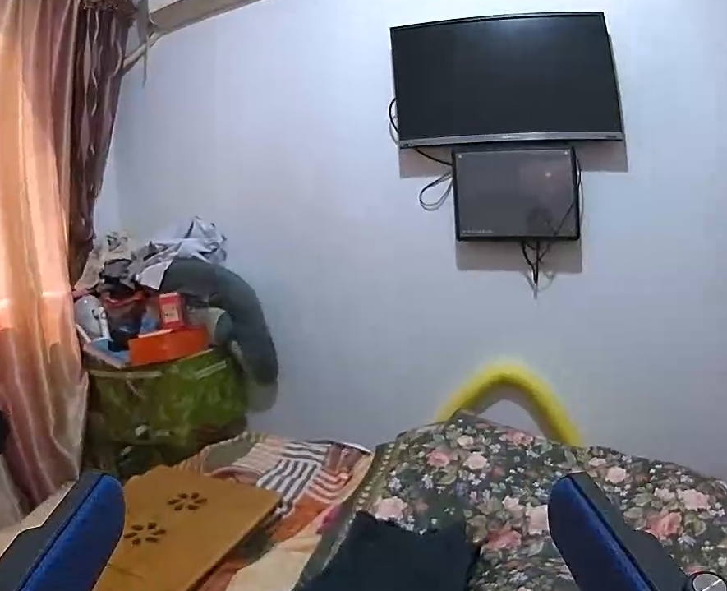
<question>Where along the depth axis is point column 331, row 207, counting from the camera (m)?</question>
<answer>About 1.77 m.</answer>
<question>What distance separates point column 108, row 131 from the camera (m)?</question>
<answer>About 1.97 m.</answer>
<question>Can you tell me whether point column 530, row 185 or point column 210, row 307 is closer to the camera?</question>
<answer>Point column 530, row 185.</answer>
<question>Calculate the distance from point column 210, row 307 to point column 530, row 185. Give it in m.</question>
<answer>About 1.14 m.</answer>
